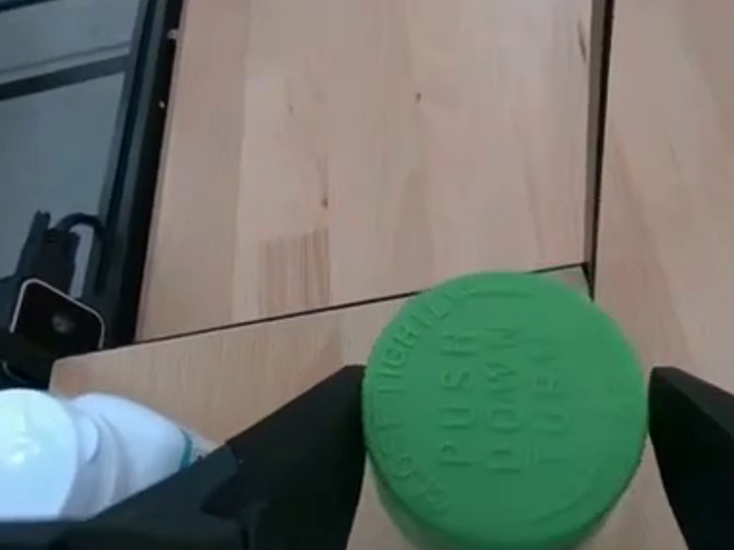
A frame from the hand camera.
Query: How far is point column 637, row 119 from where the picture was taken, in centimetres? Just the number.
Result: 28.2
Query: Would you say the green bottle at pixel column 503, row 420 sits under 20 cm away from the camera?
Result: yes
Query: Which is closest to the camera between point column 405, row 16 and point column 558, row 125?
Result: point column 558, row 125
Query: Estimate the camera's range to point column 464, row 351. [centimetres] Just the number.
Result: 9.2
Query: Which is closest to the camera between point column 69, row 246 and point column 731, row 462?
Result: point column 731, row 462
